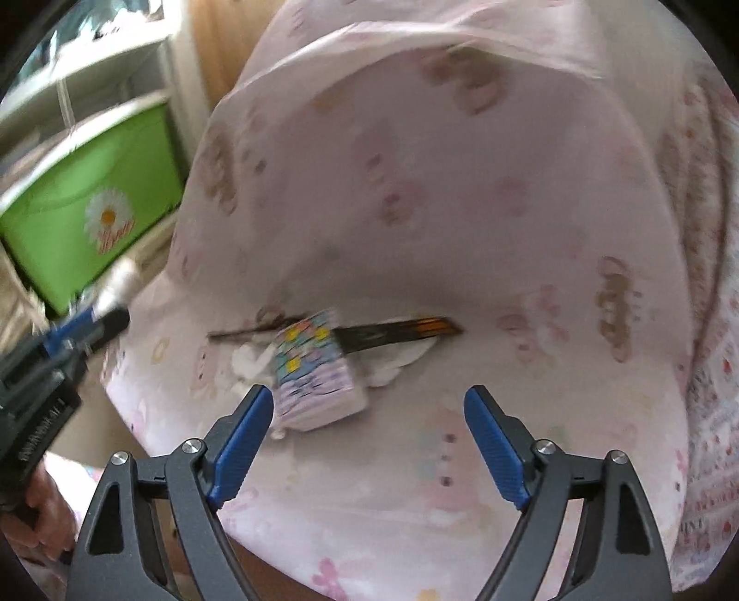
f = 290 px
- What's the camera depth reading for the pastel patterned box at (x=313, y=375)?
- Around 162 mm
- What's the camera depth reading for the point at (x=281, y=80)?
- Around 133 mm
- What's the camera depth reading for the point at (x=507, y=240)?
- Around 170 mm
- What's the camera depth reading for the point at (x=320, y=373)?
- Around 161 mm
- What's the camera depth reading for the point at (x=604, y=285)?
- Around 171 mm
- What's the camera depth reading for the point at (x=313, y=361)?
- Around 168 mm
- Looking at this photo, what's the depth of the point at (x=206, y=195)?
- Around 246 mm
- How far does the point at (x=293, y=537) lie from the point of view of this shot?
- Around 121 mm
